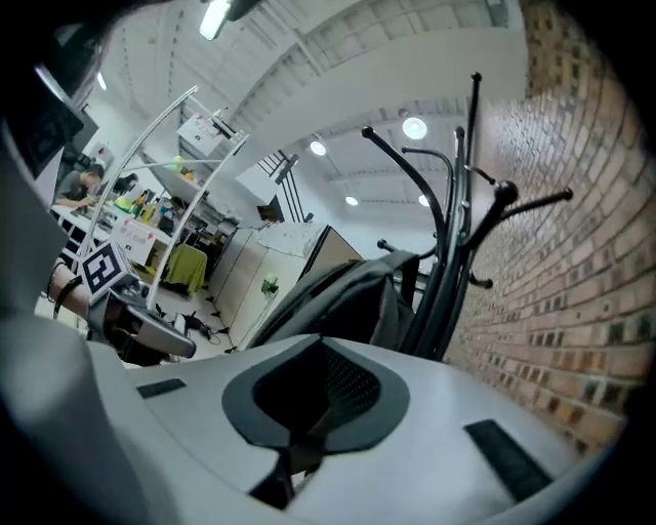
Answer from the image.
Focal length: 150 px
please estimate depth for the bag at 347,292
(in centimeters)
roughly 16.7 centimeters
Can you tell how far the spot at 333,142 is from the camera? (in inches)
roughly 166.1 inches
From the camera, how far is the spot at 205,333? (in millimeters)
roughly 1563 millimeters
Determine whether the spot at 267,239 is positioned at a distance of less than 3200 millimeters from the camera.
yes
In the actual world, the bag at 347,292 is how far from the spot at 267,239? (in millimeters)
roughly 2223 millimeters
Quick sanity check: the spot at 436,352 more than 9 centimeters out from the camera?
yes
